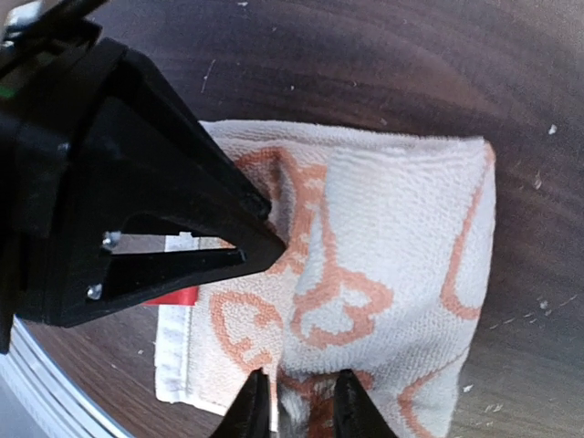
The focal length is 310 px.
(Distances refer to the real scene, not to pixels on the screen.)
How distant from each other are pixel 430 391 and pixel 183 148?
12.4cm

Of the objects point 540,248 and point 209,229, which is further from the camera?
point 540,248

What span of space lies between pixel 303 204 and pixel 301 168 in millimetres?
14

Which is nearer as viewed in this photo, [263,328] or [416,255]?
[416,255]

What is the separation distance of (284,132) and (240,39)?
5.9cm

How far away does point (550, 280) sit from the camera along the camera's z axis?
10.0 centimetres

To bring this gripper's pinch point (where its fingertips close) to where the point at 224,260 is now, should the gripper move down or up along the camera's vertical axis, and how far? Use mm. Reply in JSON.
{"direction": "up", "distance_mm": 40}

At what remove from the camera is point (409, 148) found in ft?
0.320

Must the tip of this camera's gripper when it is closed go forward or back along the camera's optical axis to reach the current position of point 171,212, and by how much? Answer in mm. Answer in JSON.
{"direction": "back", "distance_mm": 27}

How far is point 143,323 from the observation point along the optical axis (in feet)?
0.503

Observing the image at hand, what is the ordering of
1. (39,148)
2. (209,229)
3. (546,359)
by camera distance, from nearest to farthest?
(39,148) → (209,229) → (546,359)

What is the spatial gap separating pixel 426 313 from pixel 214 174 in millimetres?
86

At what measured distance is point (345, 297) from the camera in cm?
9.9

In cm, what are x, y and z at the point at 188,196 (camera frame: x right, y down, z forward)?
(-2.4, -0.4, 6.5)

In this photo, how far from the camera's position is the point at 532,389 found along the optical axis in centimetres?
10.1

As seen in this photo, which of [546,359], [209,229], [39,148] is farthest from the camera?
[546,359]

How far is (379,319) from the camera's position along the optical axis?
97 mm

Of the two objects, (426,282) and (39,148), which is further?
(426,282)

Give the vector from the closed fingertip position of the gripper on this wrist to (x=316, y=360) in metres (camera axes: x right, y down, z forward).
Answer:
(0.005, -0.006, 0.005)

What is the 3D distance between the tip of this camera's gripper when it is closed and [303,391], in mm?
5

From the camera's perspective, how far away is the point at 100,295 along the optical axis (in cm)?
7.3

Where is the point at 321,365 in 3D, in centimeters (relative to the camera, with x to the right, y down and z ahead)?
(0.8, 5.0, 9.7)

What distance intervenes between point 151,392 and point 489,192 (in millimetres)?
205

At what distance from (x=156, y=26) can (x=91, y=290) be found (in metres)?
0.158

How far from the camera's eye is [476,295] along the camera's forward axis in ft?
0.314

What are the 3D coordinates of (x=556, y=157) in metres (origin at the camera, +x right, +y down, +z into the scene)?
(0.111, -0.026, 0.098)

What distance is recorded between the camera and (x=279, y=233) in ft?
0.398
